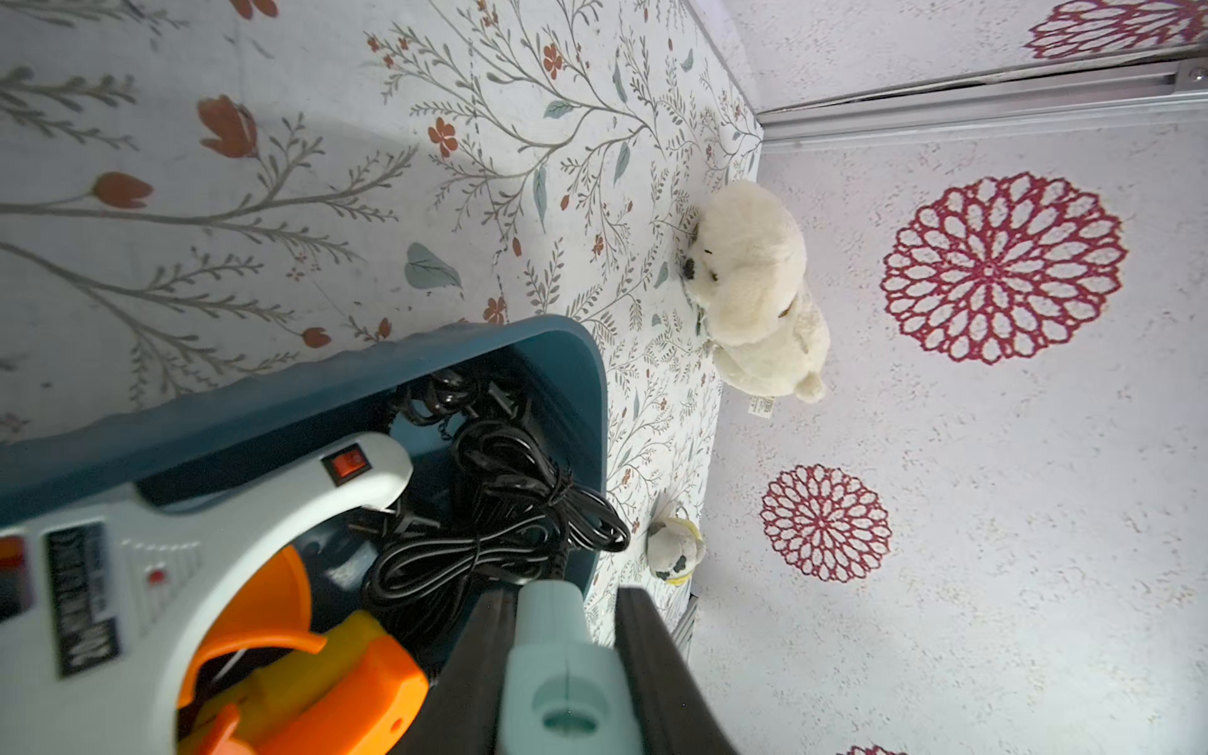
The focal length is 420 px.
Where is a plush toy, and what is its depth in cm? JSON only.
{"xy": [744, 265], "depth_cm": 37.0}
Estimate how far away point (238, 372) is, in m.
0.14
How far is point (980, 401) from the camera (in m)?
0.52
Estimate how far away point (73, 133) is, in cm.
10.2
